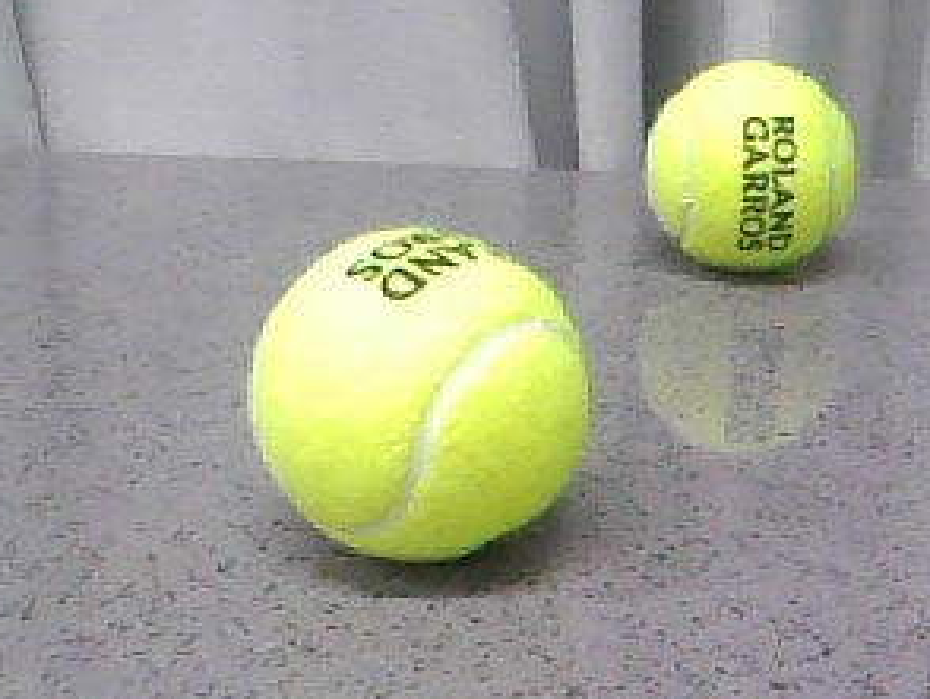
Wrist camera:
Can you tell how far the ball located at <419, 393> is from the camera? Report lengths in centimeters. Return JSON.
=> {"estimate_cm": 29.0}
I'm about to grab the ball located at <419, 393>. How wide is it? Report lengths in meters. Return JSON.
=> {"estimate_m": 0.067}
